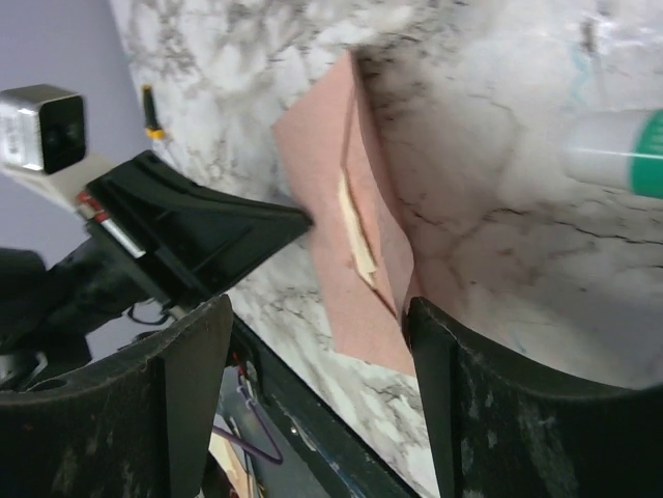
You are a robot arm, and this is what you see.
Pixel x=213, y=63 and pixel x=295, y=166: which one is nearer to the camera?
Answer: pixel x=295, y=166
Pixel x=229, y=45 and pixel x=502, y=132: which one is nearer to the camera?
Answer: pixel x=502, y=132
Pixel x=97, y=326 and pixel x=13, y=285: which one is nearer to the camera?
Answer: pixel x=13, y=285
